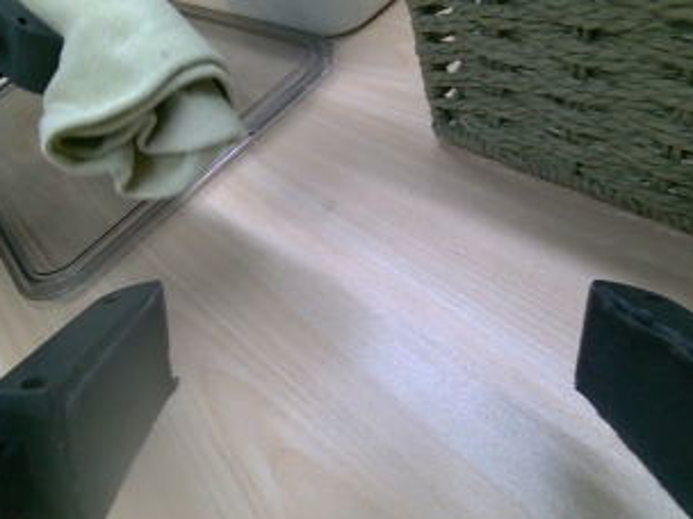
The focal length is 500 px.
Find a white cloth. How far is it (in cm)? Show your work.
Position in the image: (140, 124)
Opposite edges: (44, 105), (230, 83)
Size in the image = √((230 - 44)² + (105 - 83)²) = 187 px
Real size ≈ 5.5 cm
Depth = focal length · real size / size in the image = 500 · 5.5 / 187 = 14.7 cm
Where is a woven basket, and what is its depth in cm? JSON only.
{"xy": [637, 99], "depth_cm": 12.8}
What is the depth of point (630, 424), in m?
0.083
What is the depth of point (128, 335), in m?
0.078
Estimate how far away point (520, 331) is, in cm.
14.6
